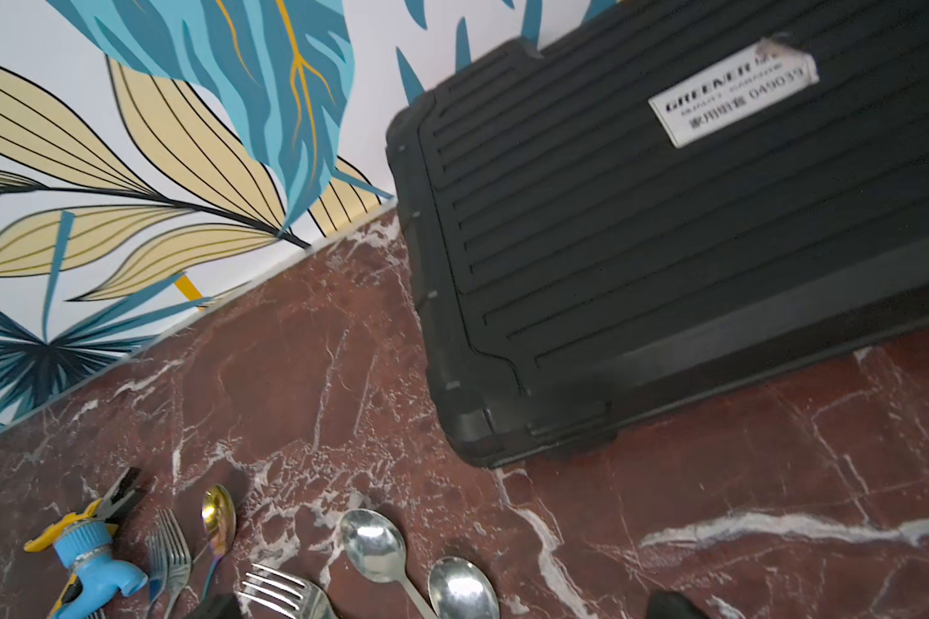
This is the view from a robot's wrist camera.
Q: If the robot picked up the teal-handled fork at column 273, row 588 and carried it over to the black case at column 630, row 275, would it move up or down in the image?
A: up
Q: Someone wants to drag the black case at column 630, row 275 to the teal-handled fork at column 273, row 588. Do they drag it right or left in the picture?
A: left
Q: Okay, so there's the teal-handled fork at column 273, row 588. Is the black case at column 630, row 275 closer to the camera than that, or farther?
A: closer
